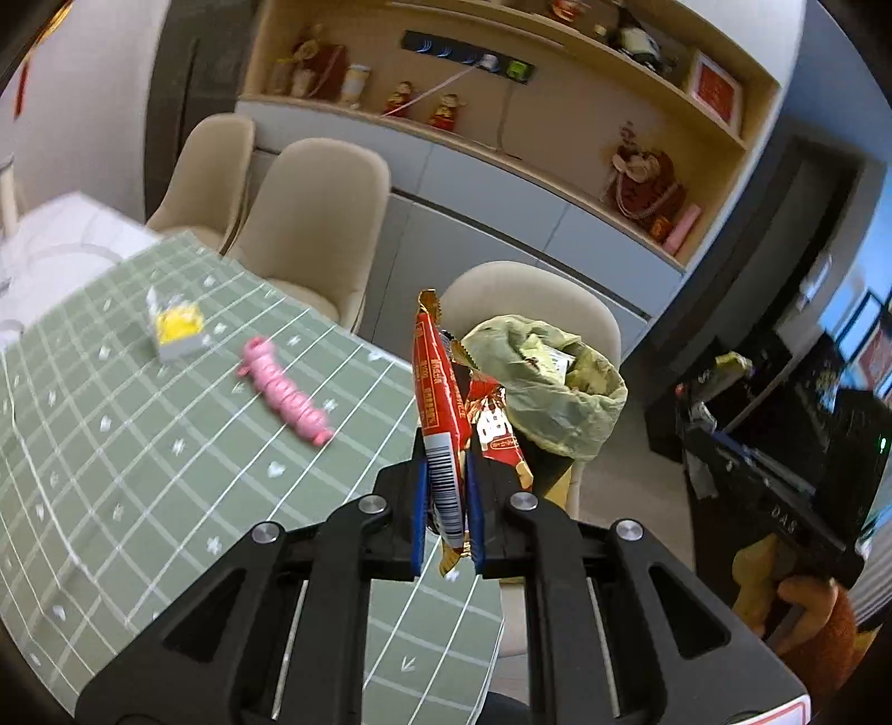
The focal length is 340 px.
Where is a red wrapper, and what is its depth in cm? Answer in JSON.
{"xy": [441, 409], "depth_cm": 10.2}
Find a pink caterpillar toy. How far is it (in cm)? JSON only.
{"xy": [283, 396], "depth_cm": 32.2}
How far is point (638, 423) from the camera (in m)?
1.83
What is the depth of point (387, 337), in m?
1.30
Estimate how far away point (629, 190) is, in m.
0.96
